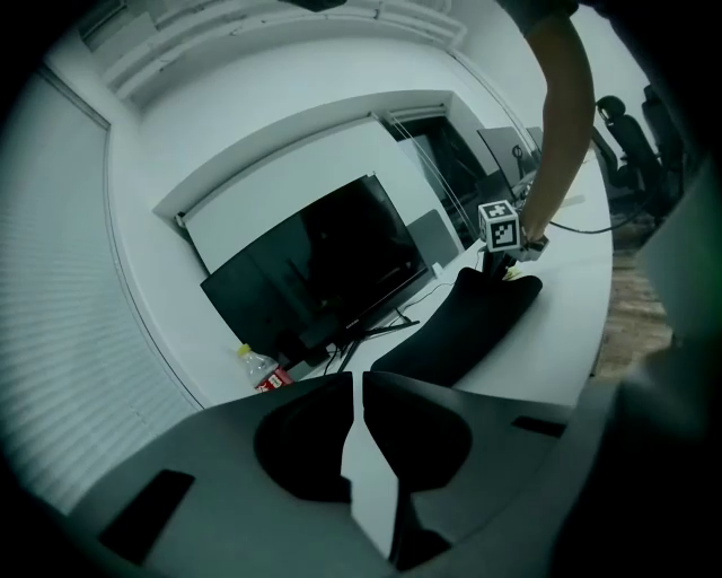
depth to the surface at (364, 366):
18.7 inches
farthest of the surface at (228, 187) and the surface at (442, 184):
The surface at (442, 184)
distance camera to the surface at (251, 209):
27.2 inches
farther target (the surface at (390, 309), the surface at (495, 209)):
The surface at (390, 309)
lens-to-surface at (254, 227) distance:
27.5 inches
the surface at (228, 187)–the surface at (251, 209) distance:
7.6 inches
